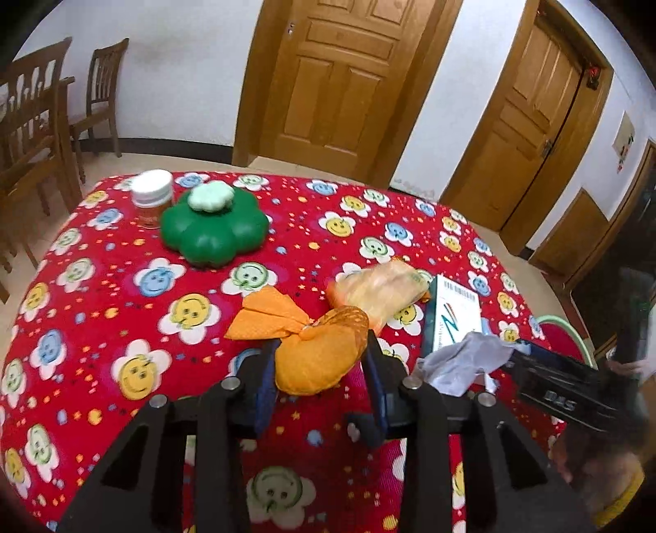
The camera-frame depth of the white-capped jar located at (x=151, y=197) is 16.8 centimeters.
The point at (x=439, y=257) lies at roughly 26.8 centimeters from the camera.
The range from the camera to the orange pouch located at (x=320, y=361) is 10.3 centimeters.
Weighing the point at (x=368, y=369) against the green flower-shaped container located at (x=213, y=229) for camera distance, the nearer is the point at (x=368, y=369).
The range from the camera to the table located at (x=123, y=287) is 14.2 centimeters.
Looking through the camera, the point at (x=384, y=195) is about 33.4 centimeters away.
